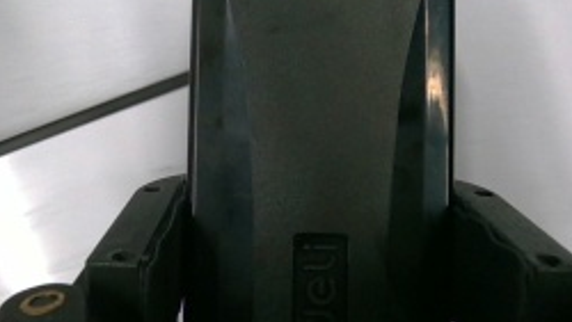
(1) Which object has the greater depth, the surface at (229, 291) or the surface at (26, 46)?
Solution: The surface at (26, 46)
(2) Which of these is closer to the viewer: the surface at (74, 215) or the black rectangular block located at (323, 176)?
Solution: The black rectangular block located at (323, 176)
(3) Which lies at the greater depth: the surface at (330, 14) or the surface at (26, 218)?
Solution: The surface at (26, 218)
(4) what is distance of the surface at (486, 254) to the camera
Report lengths in cm.
Solution: 7.3 cm
(5) Find the distance between the surface at (435, 307) and the camera. Report lengths in cm.
Solution: 8.0 cm
(6) Between the black rectangular block located at (323, 176) and the surface at (26, 46), what's the distance? Report lengths in cm.
Solution: 8.5 cm
